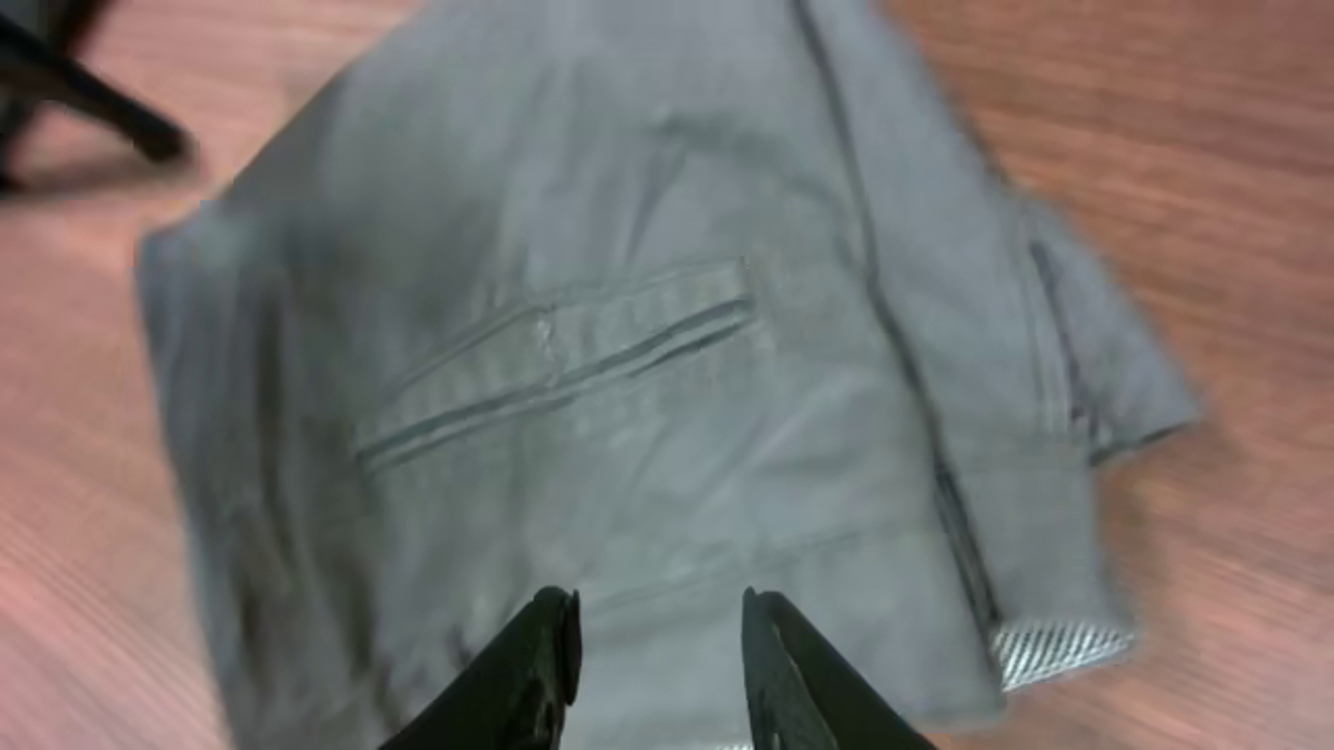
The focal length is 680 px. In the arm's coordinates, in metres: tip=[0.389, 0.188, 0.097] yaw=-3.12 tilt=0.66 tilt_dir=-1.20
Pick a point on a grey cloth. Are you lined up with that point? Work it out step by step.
Grey cloth: at (632, 330)
Where the gripper would land if lowered straight down: (755, 558)
Offset right in the image ≈ -0.039 m
Offset up in the image ≈ 0.071 m
Image right, in the arm's axes = (cos(yaw), sin(yaw)) = (cos(-3.12), sin(-3.12)) = (-1.000, -0.022)
Image up, in the arm's axes = (-sin(yaw), cos(yaw)) = (0.022, -1.000)
Move = offset right × image right + offset up × image up = -0.039 × (-1.000, -0.022) + 0.071 × (0.022, -1.000) = (0.041, -0.070) m
New position = tip + move = (0.389, 0.188) + (0.041, -0.070) = (0.430, 0.118) m
Length of the move = √(0.041² + (-0.070)²) = 0.081 m
Lined up (within 0.02 m)? 0.081 ≥ 0.02, so no
